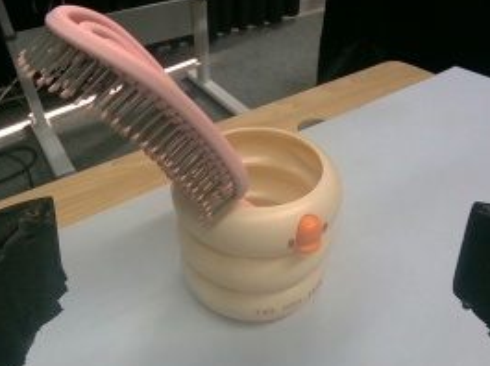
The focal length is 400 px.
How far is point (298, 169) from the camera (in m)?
0.266
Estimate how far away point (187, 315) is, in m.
0.276
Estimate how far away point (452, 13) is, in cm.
114.4
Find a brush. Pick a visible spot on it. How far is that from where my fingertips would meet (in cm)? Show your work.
Where the fingertips would meet: at (254, 226), depth ~ 11.4 cm
Brush: at (85, 60), depth ~ 13.8 cm
Ahead = object depth - fingertip depth = 13.8 - 11.4 = 2.4 cm
Right of the fingertips ~ -5.6 cm
Down from the fingertips ~ -5.6 cm
Total distance = sqrt(ahead**2 + right**2 + down**2) = sqrt(2.4**2 + (-5.6)**2 + (-5.6)**2) = 8.3 cm
